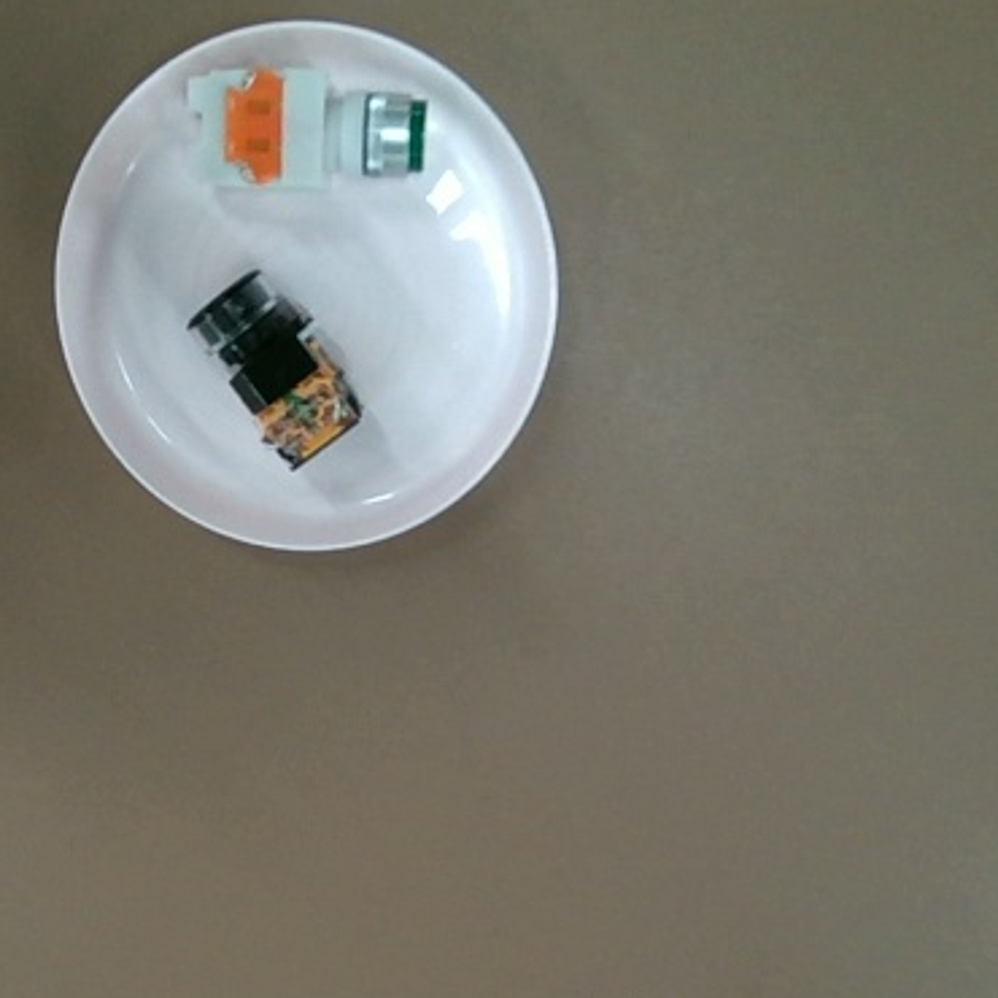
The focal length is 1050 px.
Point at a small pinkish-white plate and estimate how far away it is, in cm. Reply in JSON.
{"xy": [465, 400], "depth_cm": 39.5}
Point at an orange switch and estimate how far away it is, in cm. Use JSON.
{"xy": [276, 370], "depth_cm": 37.6}
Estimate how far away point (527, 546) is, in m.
0.419
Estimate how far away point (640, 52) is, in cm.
35.5
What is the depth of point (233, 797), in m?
0.471
